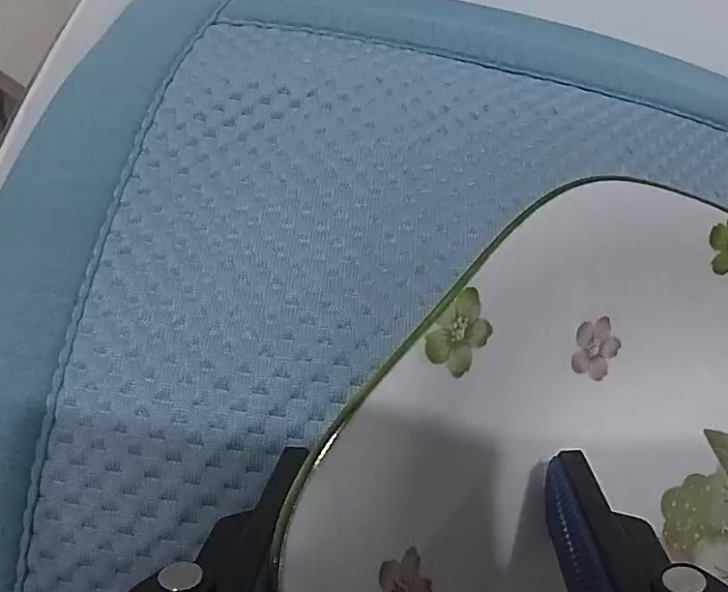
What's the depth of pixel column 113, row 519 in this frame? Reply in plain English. Around 10.7 centimeters.
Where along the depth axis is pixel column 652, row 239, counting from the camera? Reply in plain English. Roughly 13.3 centimeters from the viewpoint.
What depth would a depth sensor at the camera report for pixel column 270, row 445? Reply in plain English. Maybe 11.8 centimeters.
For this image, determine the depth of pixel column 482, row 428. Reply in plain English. Pixel column 482, row 428 sits about 11.6 centimeters away.
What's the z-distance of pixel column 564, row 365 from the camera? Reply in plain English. About 12.8 centimeters.
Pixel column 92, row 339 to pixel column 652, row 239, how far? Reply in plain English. Estimated: 13.3 centimeters.
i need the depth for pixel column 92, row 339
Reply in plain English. Roughly 12.3 centimeters.
